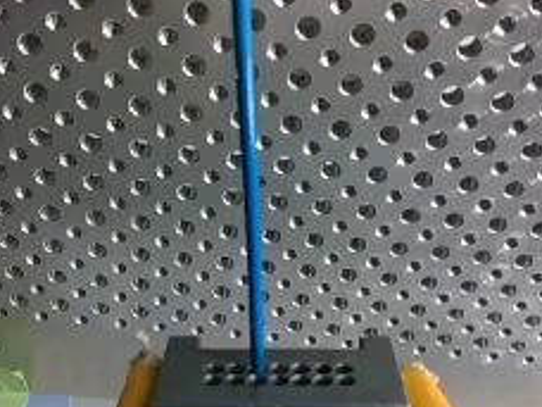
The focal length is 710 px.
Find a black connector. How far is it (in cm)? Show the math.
Pixel: (281, 389)
Endpoints: (150, 398), (405, 398)
Apparent size = 405 - 150 = 255 px
Real size ≈ 4.2 cm
Depth = focal length · real size / apparent size = 710 · 4.2 / 255 = 11.7 cm
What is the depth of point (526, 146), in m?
0.30
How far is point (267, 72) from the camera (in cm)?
27.3
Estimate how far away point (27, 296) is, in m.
0.36
